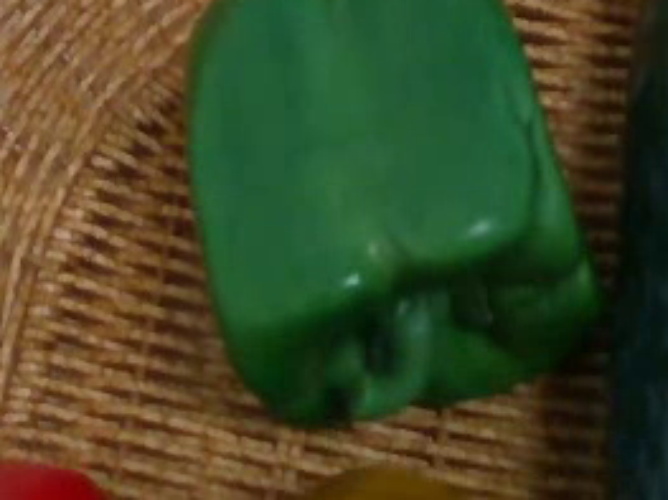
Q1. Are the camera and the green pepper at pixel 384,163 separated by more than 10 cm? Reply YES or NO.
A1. YES

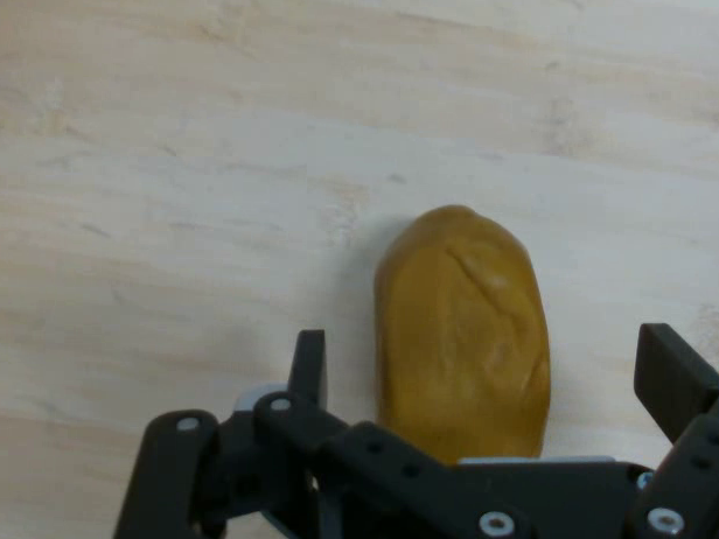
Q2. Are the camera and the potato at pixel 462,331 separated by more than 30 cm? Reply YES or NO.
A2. NO

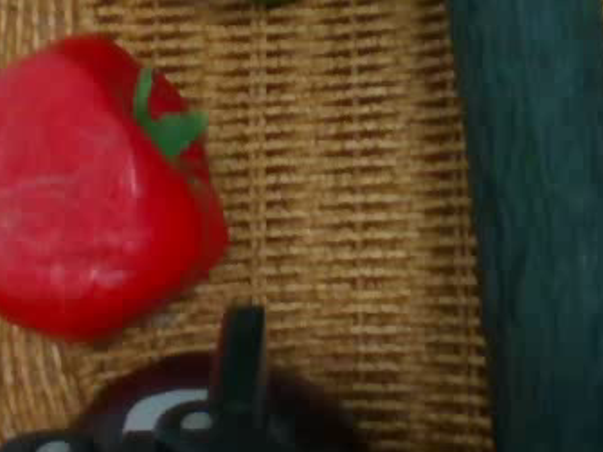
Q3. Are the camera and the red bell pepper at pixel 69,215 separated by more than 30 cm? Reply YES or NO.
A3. NO

